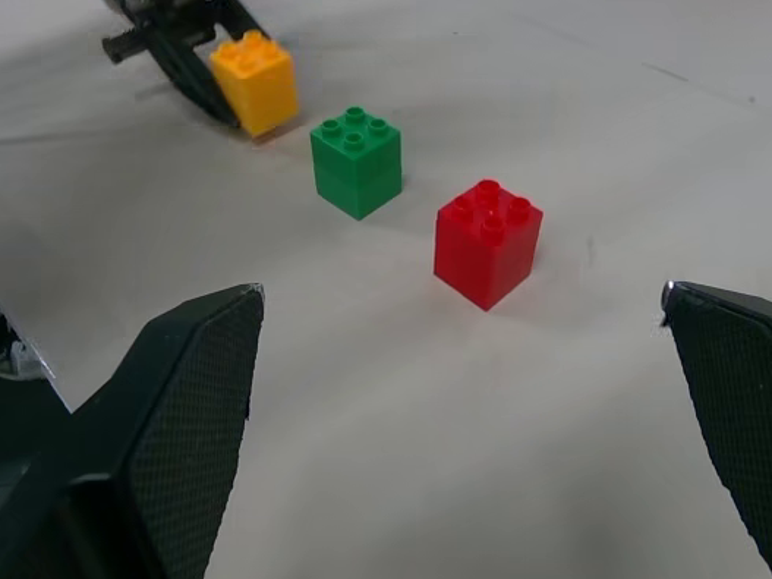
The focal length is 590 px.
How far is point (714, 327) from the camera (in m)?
0.084
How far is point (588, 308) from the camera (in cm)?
23.2
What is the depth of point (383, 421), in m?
0.195
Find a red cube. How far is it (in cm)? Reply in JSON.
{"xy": [488, 239], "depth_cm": 21.2}
